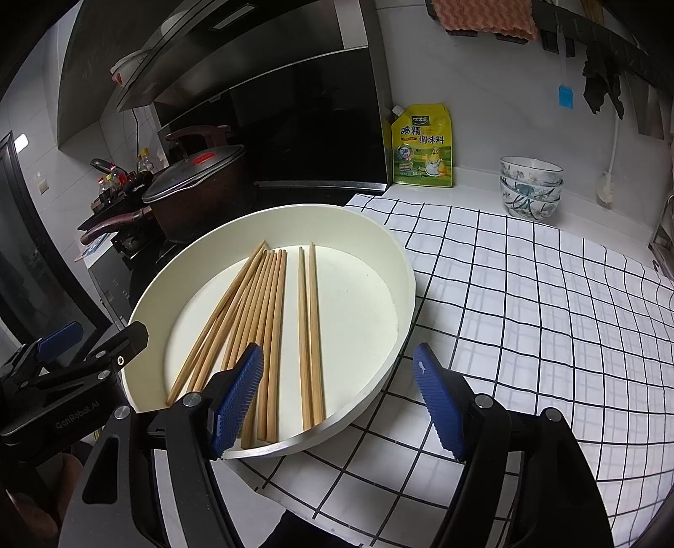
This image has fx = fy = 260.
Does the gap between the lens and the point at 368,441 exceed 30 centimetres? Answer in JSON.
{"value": false}
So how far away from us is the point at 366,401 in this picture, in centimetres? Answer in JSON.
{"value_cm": 14.2}
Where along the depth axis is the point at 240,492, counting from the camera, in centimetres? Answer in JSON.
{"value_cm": 15.2}
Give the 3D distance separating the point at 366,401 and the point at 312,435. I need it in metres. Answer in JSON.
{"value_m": 0.039}
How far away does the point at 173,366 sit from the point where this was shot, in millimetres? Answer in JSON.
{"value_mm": 229}
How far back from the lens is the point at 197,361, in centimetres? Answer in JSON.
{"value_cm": 22.8}
